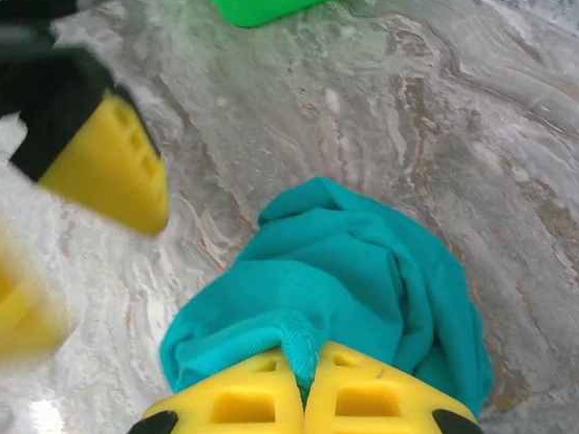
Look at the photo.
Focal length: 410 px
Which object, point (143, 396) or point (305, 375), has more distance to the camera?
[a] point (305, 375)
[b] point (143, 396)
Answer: [b] point (143, 396)
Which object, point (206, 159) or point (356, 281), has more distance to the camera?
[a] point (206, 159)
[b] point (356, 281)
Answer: [a] point (206, 159)
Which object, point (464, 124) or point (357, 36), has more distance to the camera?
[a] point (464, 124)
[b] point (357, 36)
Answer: [b] point (357, 36)
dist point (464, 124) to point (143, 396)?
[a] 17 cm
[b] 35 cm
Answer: [b] 35 cm
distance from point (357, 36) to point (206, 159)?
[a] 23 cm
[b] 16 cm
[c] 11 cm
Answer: [a] 23 cm
